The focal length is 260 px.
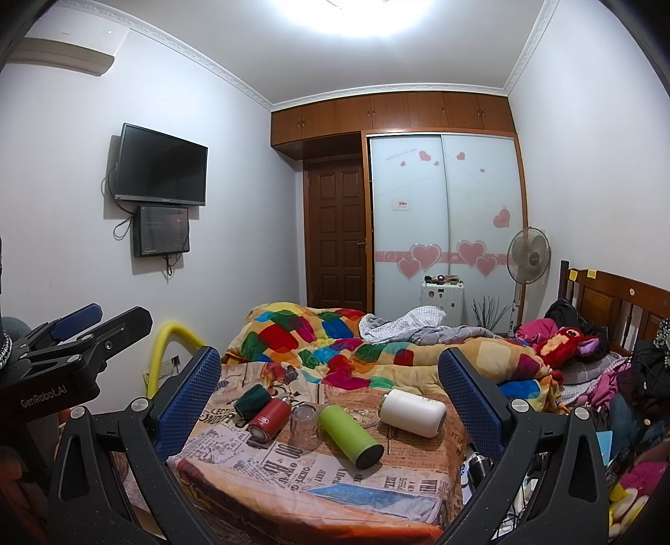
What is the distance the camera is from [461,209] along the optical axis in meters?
2.05

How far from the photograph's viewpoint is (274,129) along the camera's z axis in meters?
2.49

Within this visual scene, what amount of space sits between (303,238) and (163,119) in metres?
2.26

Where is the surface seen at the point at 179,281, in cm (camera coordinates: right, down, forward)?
(-96.5, 2.2, 151.2)

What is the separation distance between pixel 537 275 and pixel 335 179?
8.069 feet

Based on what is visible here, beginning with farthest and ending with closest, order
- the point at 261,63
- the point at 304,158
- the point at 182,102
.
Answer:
1. the point at 304,158
2. the point at 261,63
3. the point at 182,102

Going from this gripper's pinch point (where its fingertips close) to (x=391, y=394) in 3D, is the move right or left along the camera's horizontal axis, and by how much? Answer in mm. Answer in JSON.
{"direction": "right", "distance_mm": 140}

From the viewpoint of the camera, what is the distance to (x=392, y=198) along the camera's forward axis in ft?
7.42

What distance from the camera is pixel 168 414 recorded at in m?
0.07

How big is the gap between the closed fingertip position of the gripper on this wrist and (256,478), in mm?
442

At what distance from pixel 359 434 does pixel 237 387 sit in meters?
0.60

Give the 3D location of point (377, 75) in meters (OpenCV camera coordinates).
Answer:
(0.475, -1.870, 1.829)

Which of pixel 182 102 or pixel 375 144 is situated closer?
pixel 182 102

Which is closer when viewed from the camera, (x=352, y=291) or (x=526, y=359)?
(x=526, y=359)

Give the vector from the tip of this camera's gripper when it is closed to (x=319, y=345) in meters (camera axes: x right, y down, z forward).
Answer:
(-0.035, 0.277, 1.052)

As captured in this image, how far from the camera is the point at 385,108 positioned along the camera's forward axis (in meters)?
2.09

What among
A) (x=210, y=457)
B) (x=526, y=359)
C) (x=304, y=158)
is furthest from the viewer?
(x=304, y=158)

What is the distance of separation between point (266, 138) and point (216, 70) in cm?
101.6

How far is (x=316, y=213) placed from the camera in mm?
3175

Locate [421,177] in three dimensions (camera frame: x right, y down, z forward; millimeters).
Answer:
(864, -913, 2139)

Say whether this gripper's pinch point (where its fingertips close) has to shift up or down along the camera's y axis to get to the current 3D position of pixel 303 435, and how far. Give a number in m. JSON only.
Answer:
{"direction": "down", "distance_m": 0.283}

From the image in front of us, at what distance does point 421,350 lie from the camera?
3.060ft

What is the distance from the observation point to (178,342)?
147.1 centimetres

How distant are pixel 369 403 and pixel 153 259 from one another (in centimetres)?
139.4

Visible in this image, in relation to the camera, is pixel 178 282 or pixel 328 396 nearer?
pixel 328 396

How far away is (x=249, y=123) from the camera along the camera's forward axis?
210.7cm

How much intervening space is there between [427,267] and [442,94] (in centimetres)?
175.0
